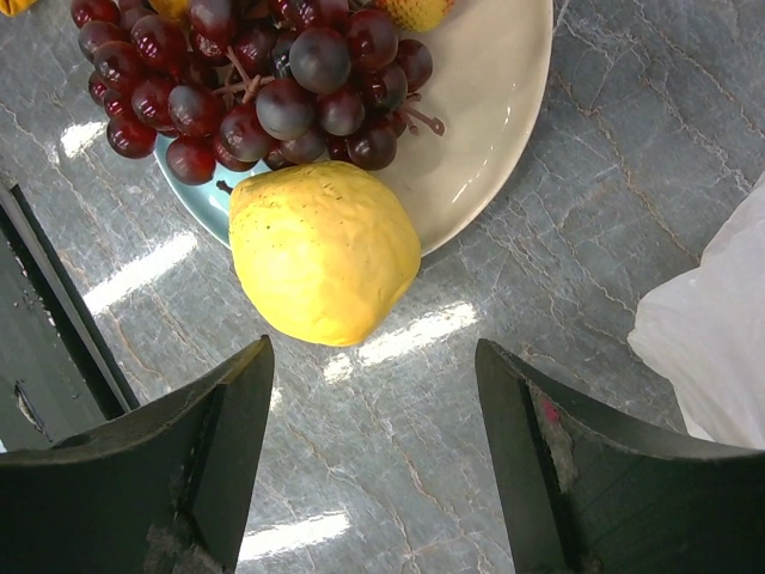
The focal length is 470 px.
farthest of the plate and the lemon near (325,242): The plate.
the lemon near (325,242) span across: 72 mm.
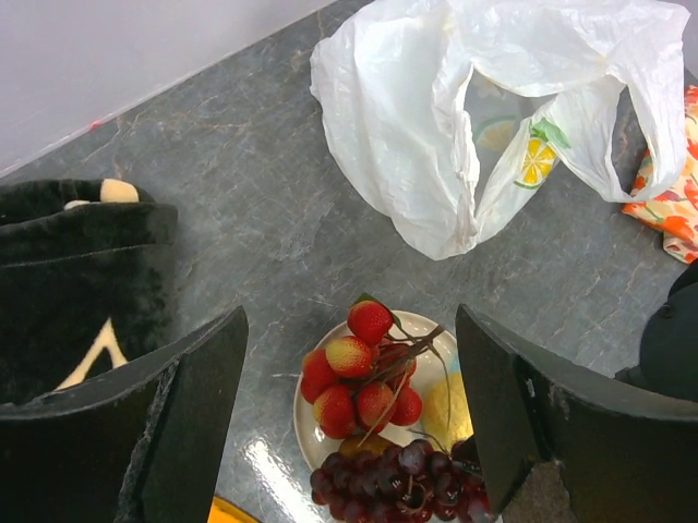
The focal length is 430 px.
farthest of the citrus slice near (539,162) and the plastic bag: The citrus slice.
